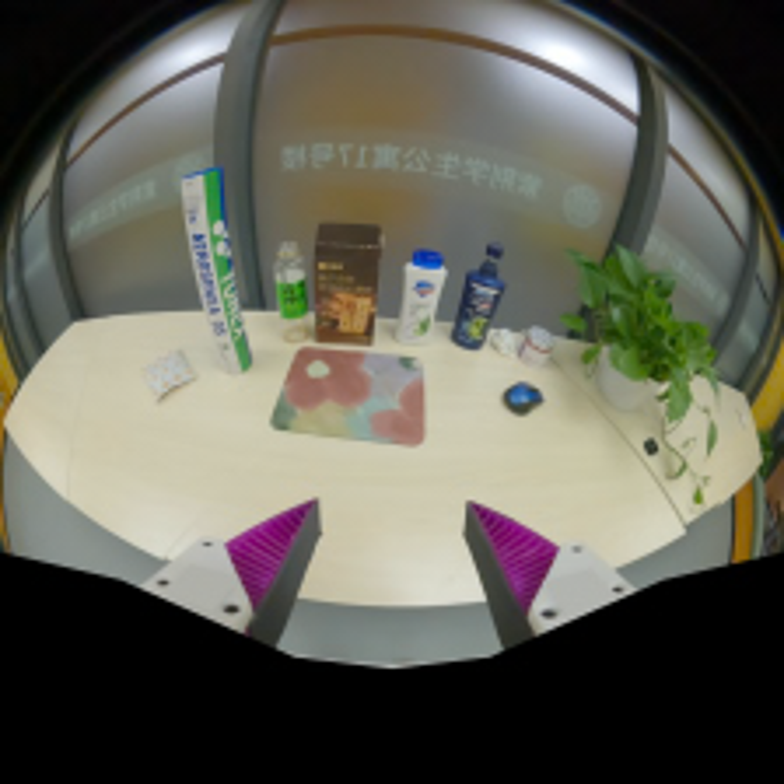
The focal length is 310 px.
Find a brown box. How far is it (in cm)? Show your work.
Location: (348, 281)
Endpoints: (316, 285), (376, 285)
Size in the image = 376 − 316 = 60 px
True size ≈ 10.8 cm
Distance = focal length × true size ÷ size in the image = 310 × 10.8 ÷ 60 = 55.8 cm
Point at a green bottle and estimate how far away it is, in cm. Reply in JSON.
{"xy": [292, 288], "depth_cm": 52.6}
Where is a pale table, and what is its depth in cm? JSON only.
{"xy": [141, 439], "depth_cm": 41.2}
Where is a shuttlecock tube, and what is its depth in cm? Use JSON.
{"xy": [218, 253], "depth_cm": 36.9}
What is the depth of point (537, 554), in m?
0.096
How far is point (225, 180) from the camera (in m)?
0.483
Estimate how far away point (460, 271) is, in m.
0.722
